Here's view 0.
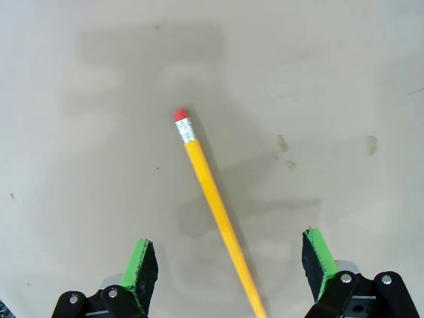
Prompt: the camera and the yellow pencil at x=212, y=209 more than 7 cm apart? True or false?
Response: True.

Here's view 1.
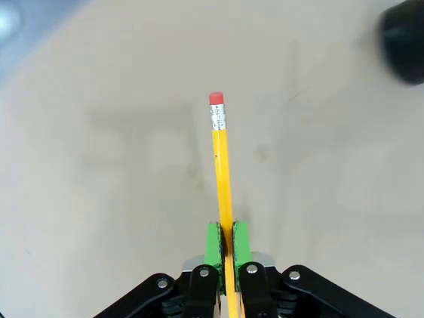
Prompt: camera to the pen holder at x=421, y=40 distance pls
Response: Somewhere near 15.4 cm.

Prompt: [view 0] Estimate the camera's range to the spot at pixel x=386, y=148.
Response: 14.9 cm or so.

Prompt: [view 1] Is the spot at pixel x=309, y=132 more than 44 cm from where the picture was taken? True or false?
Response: False.

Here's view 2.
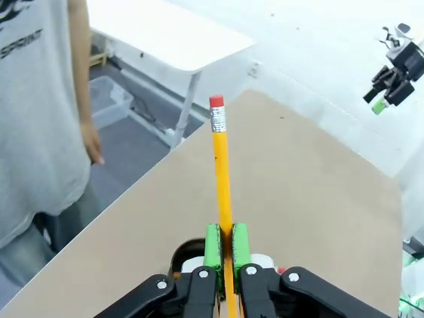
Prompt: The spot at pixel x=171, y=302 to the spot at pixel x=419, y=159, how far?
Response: Around 198.2 cm.

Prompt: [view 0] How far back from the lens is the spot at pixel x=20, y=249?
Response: Roughly 17.8 cm.

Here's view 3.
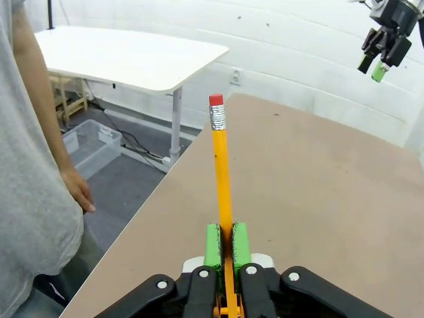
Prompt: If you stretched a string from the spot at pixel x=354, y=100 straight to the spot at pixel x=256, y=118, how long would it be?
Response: roughly 120.1 cm

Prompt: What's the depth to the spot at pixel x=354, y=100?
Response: Looks like 153.7 cm.

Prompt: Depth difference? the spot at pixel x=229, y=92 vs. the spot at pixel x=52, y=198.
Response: Roughly 145.6 cm.

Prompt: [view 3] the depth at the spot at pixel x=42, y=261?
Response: Approximately 37.5 cm.

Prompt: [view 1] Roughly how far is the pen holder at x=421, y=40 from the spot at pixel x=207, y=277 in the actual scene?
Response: I'd say 22.4 cm.

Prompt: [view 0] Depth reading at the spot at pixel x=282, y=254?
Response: Roughly 17.2 cm from the viewpoint.

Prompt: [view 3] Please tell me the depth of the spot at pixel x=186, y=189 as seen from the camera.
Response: That's 46.2 cm.

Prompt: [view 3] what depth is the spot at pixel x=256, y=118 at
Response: About 67.2 cm from the camera.

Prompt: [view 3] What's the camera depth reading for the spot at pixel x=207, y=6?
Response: It's about 153.6 cm away.

